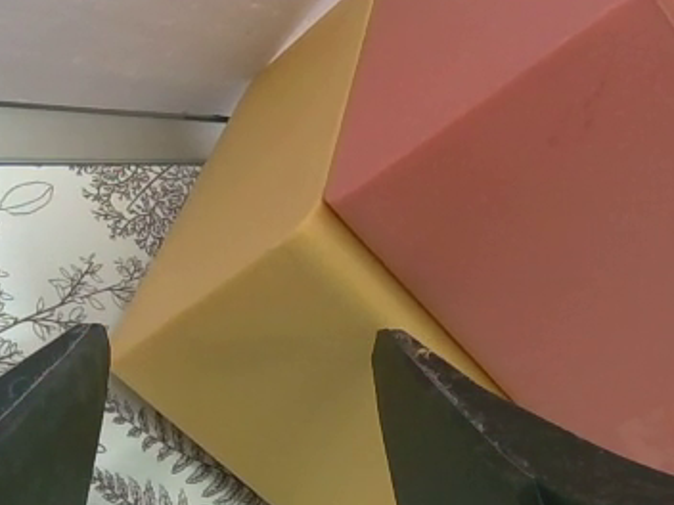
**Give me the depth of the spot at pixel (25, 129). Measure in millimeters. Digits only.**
231

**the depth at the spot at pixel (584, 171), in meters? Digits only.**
0.132

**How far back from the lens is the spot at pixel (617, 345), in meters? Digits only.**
0.150

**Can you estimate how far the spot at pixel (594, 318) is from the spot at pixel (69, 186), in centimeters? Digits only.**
14.3

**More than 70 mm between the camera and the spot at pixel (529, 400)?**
Yes

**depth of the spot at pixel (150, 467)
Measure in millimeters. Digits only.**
182

